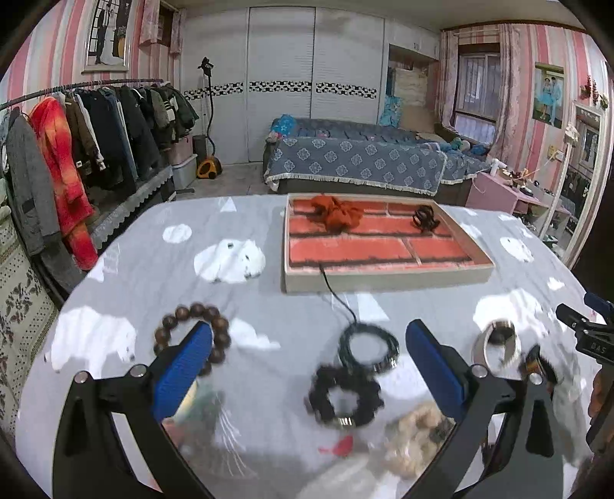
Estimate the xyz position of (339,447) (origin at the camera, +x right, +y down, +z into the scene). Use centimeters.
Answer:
(2.7, 16.3, 14.6)

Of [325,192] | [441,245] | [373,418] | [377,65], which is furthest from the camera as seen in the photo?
[377,65]

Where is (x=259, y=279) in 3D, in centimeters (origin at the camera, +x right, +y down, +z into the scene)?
(-6.4, 3.7, 31.3)

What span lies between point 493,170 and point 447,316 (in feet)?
6.795

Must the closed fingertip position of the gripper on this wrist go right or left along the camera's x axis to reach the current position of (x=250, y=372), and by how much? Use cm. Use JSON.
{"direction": "left", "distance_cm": 5.6}

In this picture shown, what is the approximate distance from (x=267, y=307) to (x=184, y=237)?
22.2 centimetres

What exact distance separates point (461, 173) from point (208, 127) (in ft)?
10.268

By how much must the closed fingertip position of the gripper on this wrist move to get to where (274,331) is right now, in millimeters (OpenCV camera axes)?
(-36, 53, 117)

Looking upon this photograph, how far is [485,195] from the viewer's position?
4.959 feet

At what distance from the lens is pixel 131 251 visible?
33.3cm

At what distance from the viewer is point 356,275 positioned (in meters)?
0.281

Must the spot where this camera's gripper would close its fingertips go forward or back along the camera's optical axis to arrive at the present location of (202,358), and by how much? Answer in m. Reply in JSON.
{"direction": "back", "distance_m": 0.035}

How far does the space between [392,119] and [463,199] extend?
6.766 feet

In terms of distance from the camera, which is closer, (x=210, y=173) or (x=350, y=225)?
(x=350, y=225)

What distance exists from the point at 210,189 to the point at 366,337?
273.3 centimetres

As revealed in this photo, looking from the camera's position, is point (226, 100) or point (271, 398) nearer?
point (271, 398)

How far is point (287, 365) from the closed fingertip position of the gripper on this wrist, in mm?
116

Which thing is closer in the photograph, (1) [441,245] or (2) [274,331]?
(2) [274,331]

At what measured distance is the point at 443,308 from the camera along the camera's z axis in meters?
0.274

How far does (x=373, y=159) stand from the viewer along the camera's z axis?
4.958ft

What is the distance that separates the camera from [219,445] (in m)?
0.139

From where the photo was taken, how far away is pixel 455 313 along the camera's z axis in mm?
266

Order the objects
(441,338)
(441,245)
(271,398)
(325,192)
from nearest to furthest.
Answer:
(271,398) → (441,338) → (441,245) → (325,192)

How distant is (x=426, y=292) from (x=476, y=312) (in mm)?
84

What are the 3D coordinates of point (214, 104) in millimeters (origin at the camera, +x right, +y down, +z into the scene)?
(-1349, -2137, 2763)

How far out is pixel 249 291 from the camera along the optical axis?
11.56 inches

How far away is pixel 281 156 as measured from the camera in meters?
1.438
